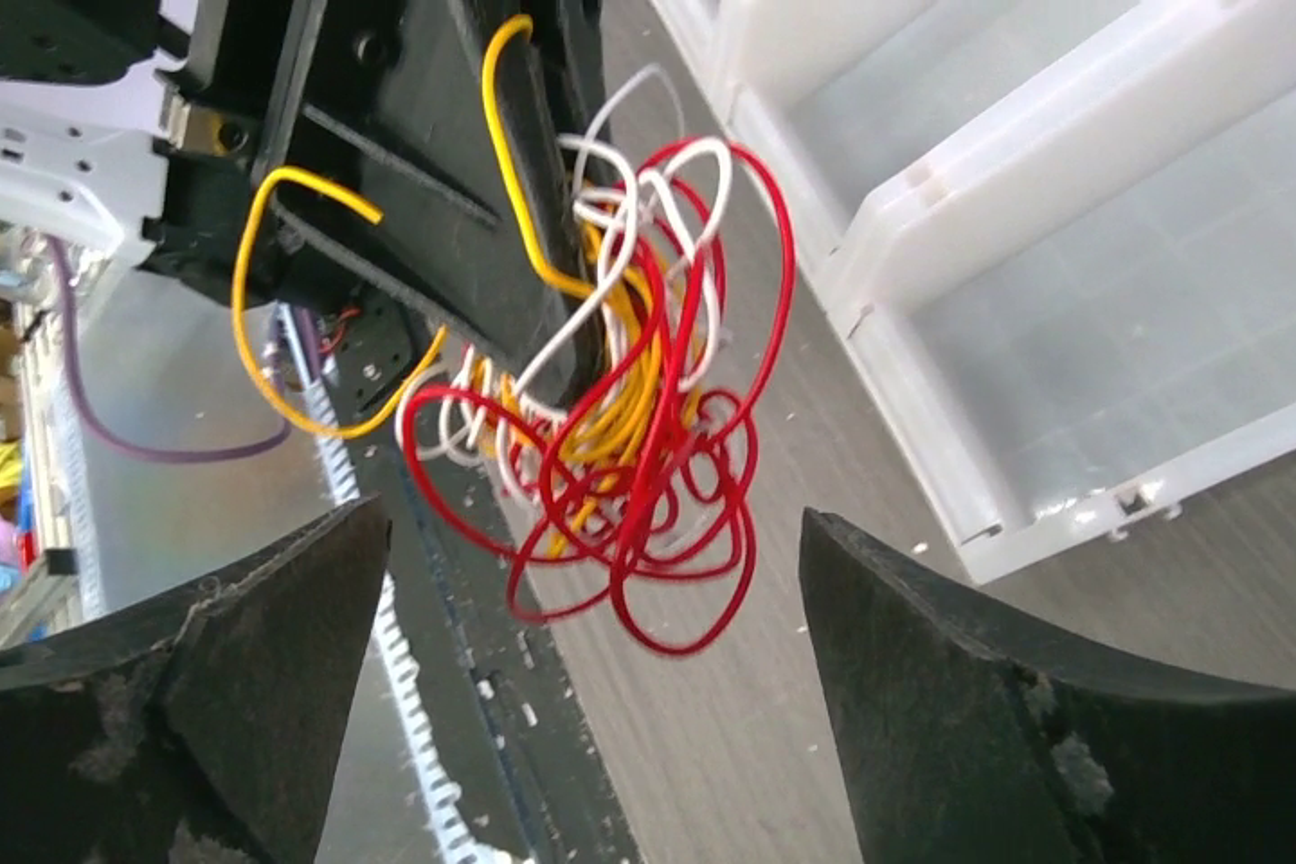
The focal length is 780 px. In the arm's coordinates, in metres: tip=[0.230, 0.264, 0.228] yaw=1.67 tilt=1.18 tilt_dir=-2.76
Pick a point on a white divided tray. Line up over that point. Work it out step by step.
White divided tray: pixel (1070, 166)
Going straight down, the gripper lands at: (606, 524)
Error right in the image ≈ 0.084 m
Error up in the image ≈ 0.126 m
Image right, in the arm's axes = (cos(yaw), sin(yaw)) = (cos(1.67), sin(1.67)) = (-0.099, 0.995)
Image up, in the arm's axes = (-sin(yaw), cos(yaw)) = (-0.995, -0.099)
Move = error right * image right + error up * image up = 0.084 * (-0.099, 0.995) + 0.126 * (-0.995, -0.099) = (-0.134, 0.071) m
Target = tip + move = (0.230, 0.264) + (-0.134, 0.071) = (0.096, 0.335) m
Length of the move = sqrt((-0.134)^2 + 0.071^2) = 0.152 m
Lined up to begin with (within 0.02 m)? 0.152 >= 0.02, so no
